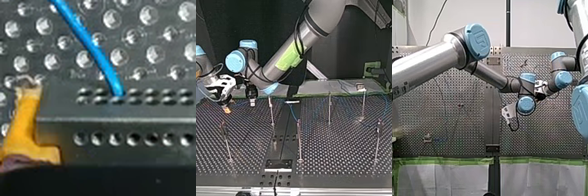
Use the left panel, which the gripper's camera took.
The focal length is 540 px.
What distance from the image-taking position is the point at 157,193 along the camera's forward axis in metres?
0.084

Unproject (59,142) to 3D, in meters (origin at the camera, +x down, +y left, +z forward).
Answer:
(0.010, 0.009, 0.121)

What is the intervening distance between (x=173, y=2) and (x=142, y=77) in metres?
0.042

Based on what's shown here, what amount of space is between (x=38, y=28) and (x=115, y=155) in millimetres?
185

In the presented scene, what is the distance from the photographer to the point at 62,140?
0.395 ft

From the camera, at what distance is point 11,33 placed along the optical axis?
0.999ft

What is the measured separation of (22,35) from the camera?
0.983ft

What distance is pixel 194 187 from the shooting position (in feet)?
0.277

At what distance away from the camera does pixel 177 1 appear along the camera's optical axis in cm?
25.7

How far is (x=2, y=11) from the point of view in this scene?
0.985 ft

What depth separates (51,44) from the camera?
0.294 meters

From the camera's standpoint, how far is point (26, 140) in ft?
0.400

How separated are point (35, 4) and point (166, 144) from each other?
0.188 metres

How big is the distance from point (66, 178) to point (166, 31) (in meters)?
0.187

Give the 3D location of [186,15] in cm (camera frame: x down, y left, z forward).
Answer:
(-4.0, -4.2, 25.9)

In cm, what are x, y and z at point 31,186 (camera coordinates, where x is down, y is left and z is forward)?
(1.4, 1.0, 8.7)
